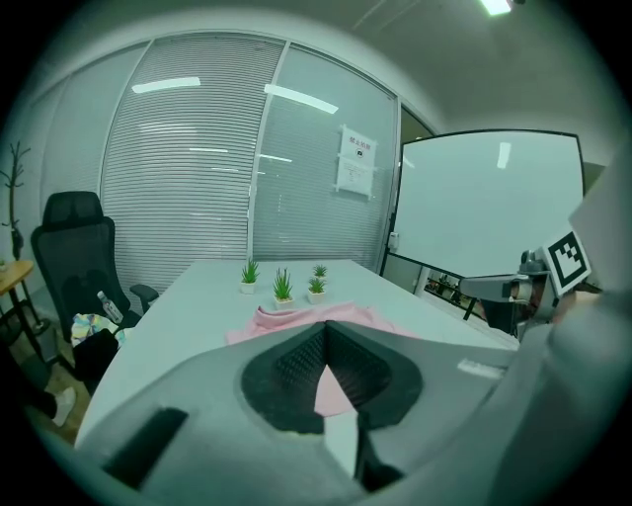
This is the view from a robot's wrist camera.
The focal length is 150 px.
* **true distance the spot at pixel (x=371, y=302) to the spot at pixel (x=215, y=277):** 65.9cm
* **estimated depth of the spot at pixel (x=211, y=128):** 58.5cm
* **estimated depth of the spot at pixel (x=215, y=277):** 57.0cm
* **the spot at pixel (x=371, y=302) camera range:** 53.2cm
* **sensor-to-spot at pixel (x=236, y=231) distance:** 80.5cm
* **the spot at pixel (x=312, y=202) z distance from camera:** 95.4cm
